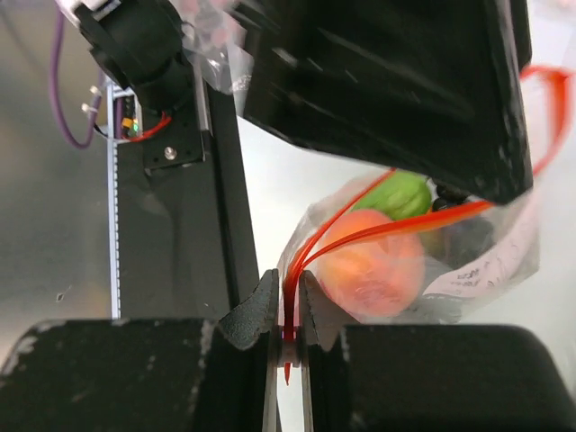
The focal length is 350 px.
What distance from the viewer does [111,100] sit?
1.510 feet

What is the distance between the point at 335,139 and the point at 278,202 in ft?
0.959

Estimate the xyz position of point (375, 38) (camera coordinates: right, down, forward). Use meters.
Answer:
(0.023, -0.050, 0.096)

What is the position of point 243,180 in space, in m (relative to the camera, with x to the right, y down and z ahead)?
(-0.058, -0.046, 0.422)

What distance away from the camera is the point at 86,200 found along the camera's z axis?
429 millimetres

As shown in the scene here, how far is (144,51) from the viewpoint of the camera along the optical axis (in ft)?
1.115

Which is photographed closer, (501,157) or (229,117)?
(501,157)

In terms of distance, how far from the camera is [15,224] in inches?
16.77

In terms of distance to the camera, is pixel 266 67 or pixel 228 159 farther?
pixel 228 159

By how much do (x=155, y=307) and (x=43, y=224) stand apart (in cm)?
18.1

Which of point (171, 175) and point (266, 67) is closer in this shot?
point (266, 67)

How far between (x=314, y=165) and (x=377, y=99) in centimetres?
31.4

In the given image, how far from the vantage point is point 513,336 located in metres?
0.040

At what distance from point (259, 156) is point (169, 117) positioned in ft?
0.404

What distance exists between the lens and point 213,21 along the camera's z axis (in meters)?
0.434

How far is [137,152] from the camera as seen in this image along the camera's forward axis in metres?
0.436

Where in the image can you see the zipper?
[414,225]

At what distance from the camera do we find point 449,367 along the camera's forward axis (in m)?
0.037
